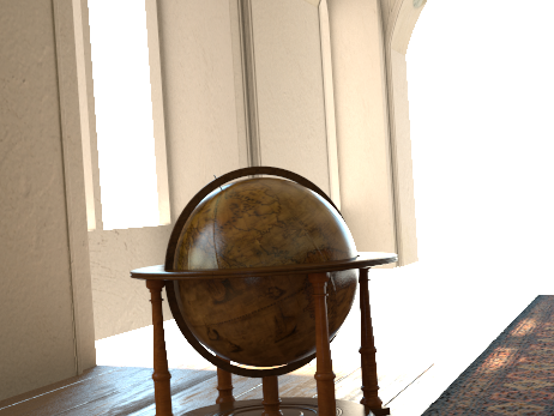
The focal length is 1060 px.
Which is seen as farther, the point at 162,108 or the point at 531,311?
the point at 162,108

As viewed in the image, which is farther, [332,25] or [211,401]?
[332,25]

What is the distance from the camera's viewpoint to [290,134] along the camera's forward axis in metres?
14.3

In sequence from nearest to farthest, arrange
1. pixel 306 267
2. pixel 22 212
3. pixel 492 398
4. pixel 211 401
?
1. pixel 306 267
2. pixel 492 398
3. pixel 211 401
4. pixel 22 212

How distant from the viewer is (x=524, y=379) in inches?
277

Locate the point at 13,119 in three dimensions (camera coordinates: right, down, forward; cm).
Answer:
(-196, -66, 782)

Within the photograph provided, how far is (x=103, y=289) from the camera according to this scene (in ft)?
36.4

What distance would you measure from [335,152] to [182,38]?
7.87 meters

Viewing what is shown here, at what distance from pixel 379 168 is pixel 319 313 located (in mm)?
15660

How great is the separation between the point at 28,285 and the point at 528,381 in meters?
3.63

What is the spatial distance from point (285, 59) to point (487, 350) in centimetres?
680

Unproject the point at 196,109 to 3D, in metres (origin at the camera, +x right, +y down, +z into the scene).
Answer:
(-0.98, -1.18, 12.78)

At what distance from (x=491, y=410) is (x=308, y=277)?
1.95 m

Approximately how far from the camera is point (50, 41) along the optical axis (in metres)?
8.42

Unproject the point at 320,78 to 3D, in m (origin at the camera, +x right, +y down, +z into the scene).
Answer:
(0.63, -1.91, 15.85)

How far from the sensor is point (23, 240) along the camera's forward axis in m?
7.83

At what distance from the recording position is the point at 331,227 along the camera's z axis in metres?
4.89

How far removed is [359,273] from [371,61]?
49.7ft

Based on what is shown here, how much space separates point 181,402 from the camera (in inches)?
274

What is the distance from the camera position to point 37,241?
8.02 metres

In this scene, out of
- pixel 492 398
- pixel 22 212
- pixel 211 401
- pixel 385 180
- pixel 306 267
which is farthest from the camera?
pixel 385 180

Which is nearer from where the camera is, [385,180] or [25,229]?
[25,229]

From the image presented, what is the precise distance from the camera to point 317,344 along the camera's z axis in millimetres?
4619
